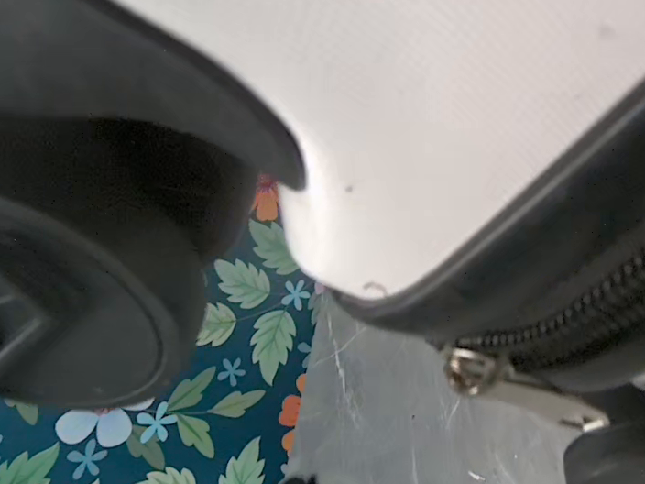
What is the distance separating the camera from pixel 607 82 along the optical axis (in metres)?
0.055

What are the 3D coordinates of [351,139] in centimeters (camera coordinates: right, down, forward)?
(0.4, -1.1, 6.9)

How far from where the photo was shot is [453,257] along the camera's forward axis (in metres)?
0.079

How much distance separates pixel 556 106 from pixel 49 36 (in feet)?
0.162

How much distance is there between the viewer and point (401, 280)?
0.084 m

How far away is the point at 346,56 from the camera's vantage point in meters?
0.061

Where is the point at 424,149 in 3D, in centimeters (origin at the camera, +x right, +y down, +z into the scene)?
(1.2, -1.0, 6.8)

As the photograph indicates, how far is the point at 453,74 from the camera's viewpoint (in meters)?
0.059

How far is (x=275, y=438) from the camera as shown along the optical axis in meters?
0.797

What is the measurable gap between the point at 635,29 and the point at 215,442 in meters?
0.773

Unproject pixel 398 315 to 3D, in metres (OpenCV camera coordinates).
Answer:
(0.011, 0.009, 0.088)

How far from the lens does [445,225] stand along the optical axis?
7.5cm

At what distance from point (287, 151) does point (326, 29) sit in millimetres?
15

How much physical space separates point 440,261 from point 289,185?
0.070ft

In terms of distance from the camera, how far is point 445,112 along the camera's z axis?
0.063 m

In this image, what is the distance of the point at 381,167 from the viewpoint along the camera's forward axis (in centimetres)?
7.1
